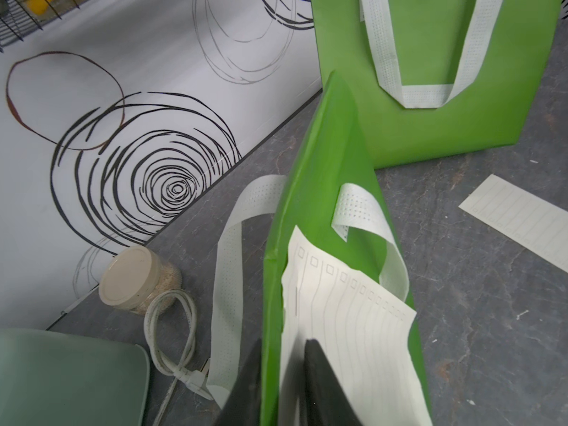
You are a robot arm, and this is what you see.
Tell me how to nudge the arm so it's aiming right at the bag at x=414, y=34. Use a full sentence. -> The alignment correction needed for the bag at x=414, y=34 in the tool frame is 5.6 in to the right and 5.4 in up.
Robot, how far forward along the tool axis is the bag at x=414, y=34 from your fingertips? Use a full sentence. -> Along the tool axis, the bag at x=414, y=34 sits beyond the tool tip by 10.1 in.
